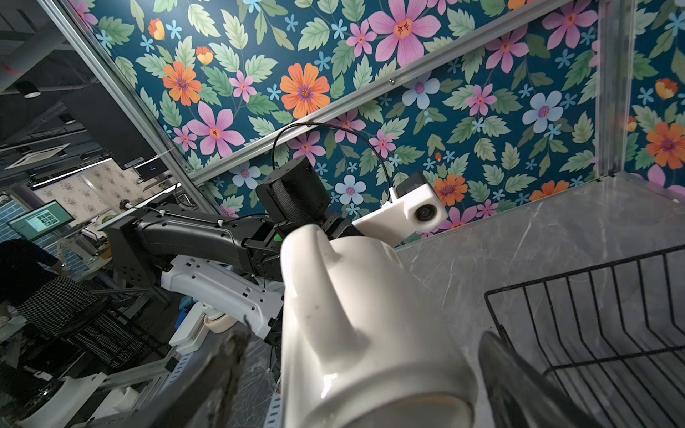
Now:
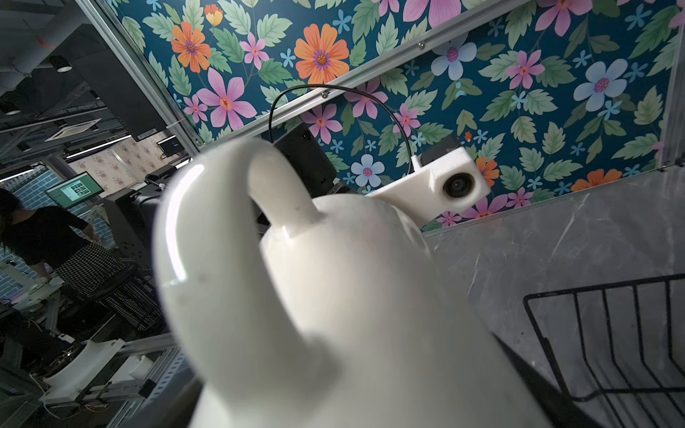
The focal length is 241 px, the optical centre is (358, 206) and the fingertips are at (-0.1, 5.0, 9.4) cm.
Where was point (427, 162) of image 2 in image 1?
[401, 194]
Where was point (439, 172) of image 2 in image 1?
[410, 204]
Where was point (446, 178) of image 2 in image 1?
[416, 208]
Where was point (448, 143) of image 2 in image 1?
[416, 179]
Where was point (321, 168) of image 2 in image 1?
[318, 196]
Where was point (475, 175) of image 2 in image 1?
[436, 205]
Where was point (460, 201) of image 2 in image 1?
[427, 224]
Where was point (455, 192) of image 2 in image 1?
[423, 217]
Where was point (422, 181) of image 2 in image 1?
[398, 210]
